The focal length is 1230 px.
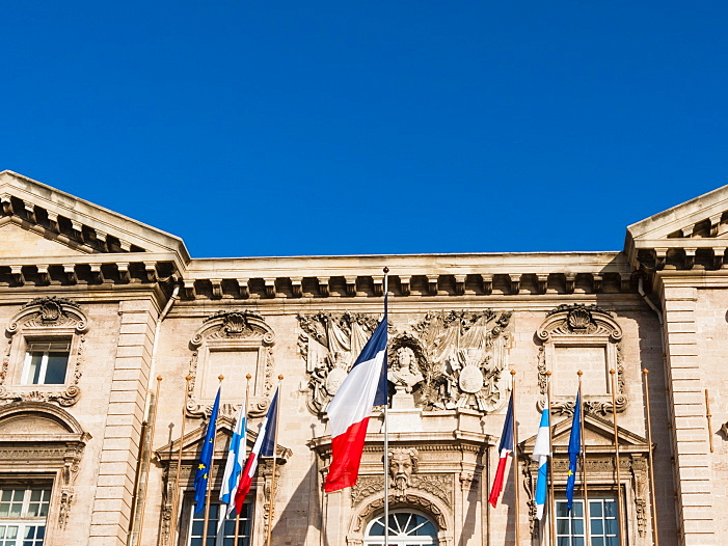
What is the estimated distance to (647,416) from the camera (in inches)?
1005

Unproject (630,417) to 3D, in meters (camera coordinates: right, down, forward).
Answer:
(5.59, 3.04, 25.64)

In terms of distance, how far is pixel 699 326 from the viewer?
1017 inches

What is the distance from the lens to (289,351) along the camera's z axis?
27.2 meters

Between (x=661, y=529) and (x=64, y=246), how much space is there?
1434cm

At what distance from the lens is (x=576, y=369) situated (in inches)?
1041

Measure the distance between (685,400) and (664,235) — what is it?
3.66m

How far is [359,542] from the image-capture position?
81.8 ft

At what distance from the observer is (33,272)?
27.6 m

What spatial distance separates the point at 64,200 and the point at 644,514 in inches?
566

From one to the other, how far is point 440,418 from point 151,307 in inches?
269

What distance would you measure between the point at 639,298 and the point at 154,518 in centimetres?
1142

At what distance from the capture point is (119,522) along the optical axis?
24.6 metres

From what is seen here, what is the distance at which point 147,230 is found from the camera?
27.5m

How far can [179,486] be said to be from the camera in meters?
25.6

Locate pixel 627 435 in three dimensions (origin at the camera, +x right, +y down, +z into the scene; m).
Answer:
(5.45, 3.36, 25.30)

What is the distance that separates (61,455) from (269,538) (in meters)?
4.66

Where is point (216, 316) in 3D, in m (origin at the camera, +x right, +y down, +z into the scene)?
(-3.30, 0.97, 27.73)
